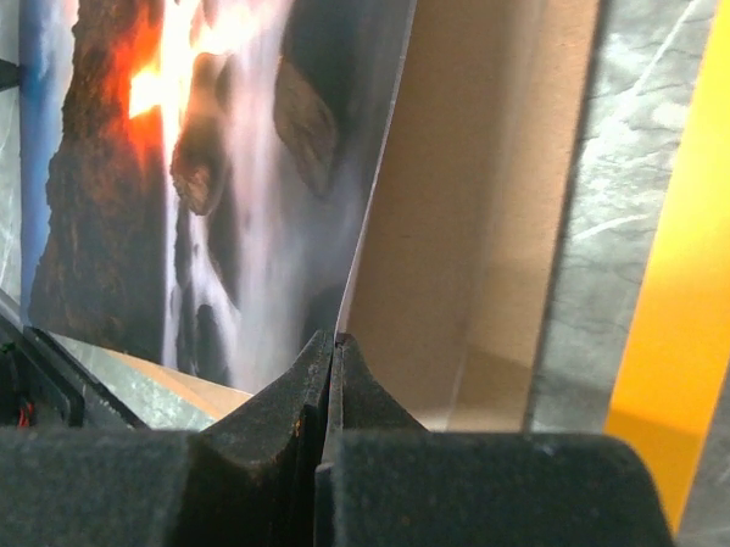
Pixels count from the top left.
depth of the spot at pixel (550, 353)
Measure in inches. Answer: The camera is 6.2 in from the spot at pixel (550, 353).
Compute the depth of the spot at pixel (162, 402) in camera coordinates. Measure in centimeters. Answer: 29.5 cm from the camera.
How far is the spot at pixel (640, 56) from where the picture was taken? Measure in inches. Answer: Close to 5.5 in.
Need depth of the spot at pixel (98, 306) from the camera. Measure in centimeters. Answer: The spot at pixel (98, 306) sits about 33.0 cm away.
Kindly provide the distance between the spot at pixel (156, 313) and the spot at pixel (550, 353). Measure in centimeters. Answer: Roughly 21.4 cm.
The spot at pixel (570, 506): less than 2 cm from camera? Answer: No.
